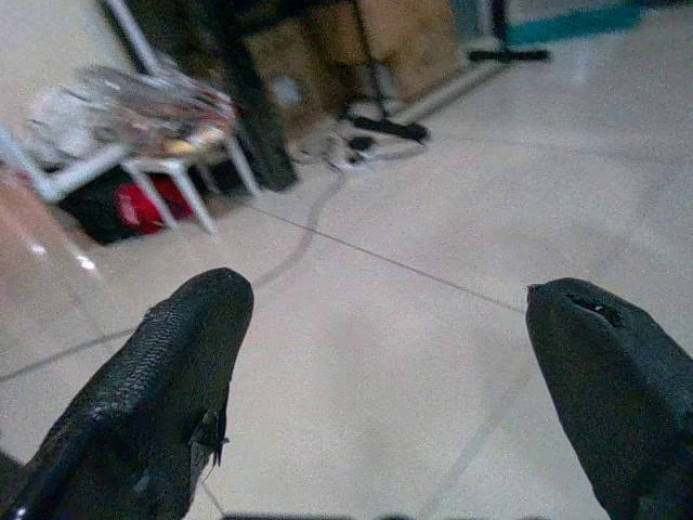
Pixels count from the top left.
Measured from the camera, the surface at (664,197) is 92.3 centimeters away.
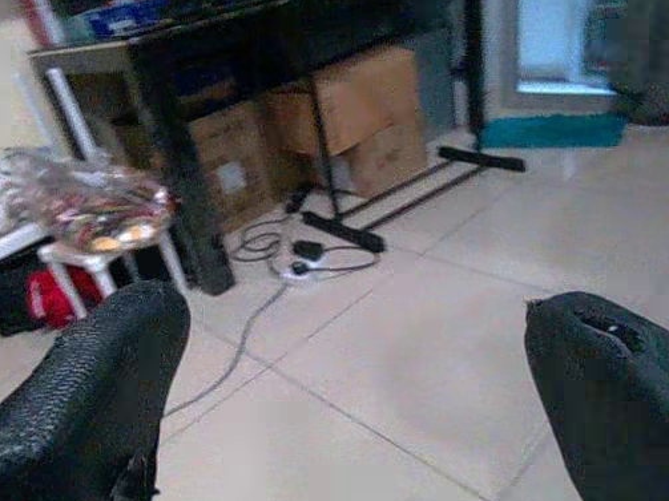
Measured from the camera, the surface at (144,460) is 7.3 centimeters away.
